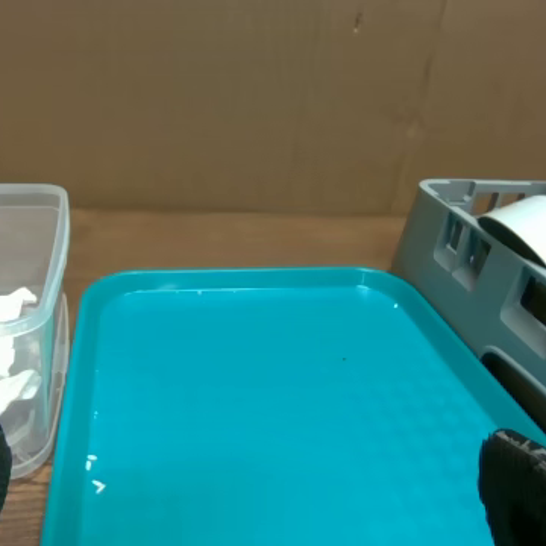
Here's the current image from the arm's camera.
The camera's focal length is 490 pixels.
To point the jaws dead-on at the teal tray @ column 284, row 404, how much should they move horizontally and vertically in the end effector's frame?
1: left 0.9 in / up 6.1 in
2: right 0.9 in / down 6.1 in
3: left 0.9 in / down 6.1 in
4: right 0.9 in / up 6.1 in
2
